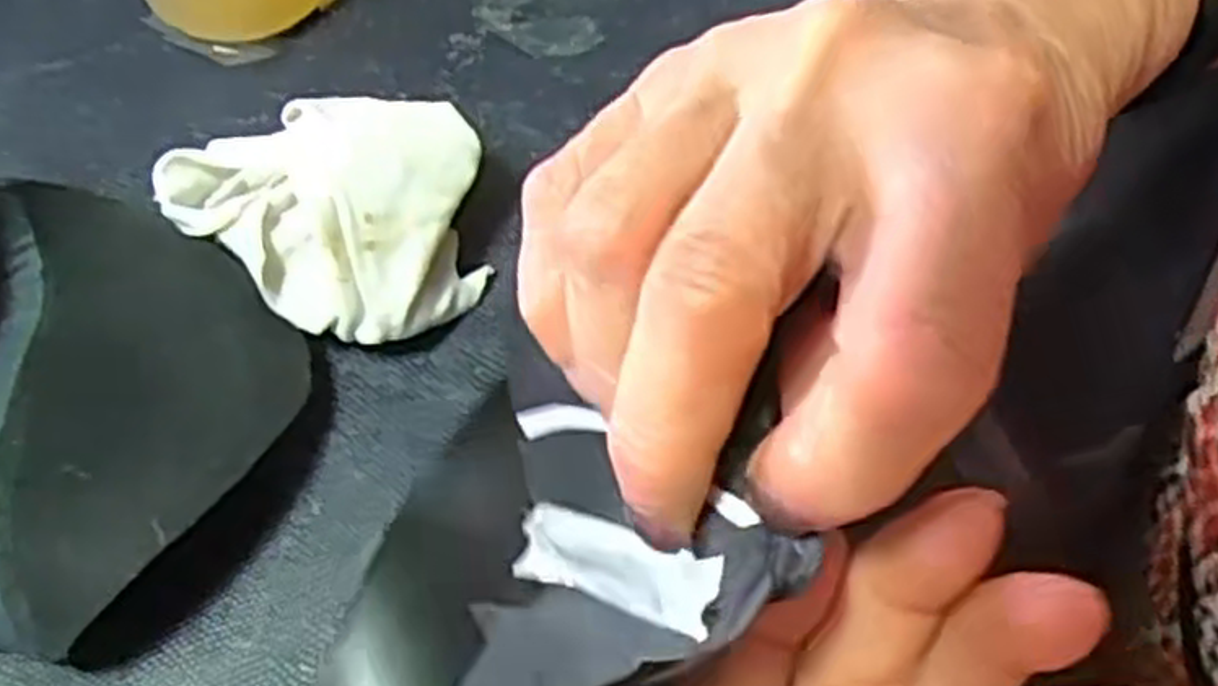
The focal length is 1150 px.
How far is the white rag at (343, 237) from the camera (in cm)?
31.0
